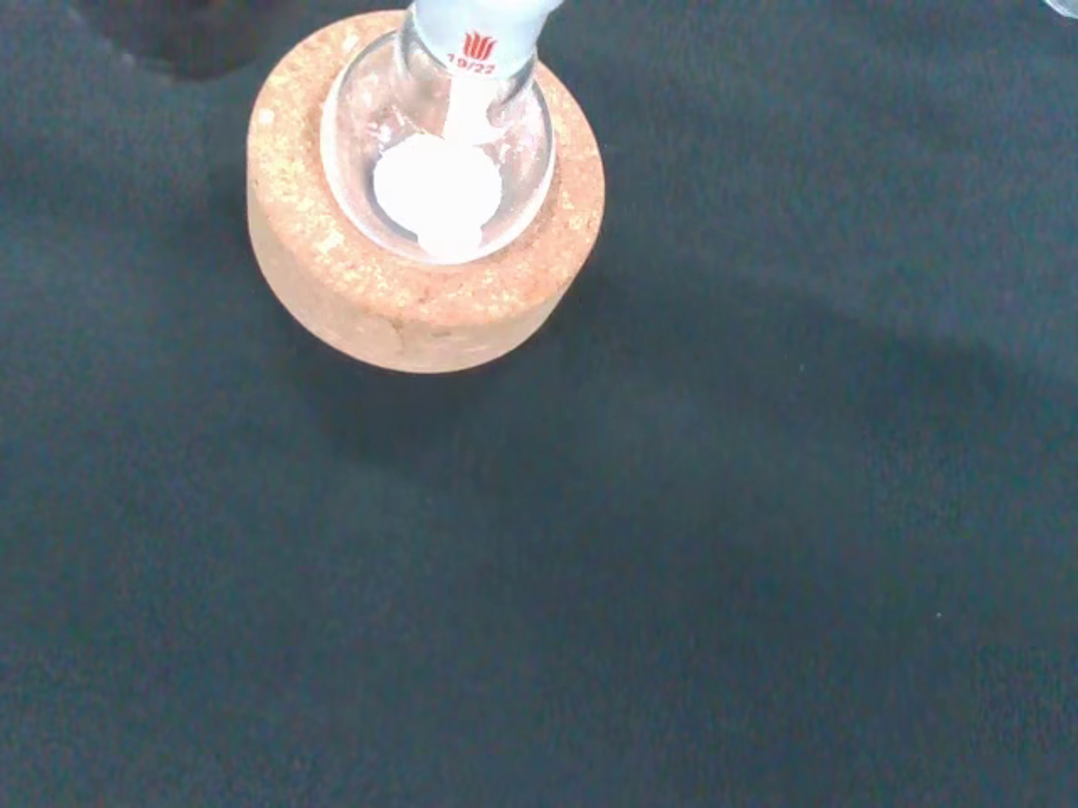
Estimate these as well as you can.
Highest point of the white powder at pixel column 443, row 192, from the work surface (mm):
46
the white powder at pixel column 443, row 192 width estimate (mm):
24
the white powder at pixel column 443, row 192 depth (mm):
213
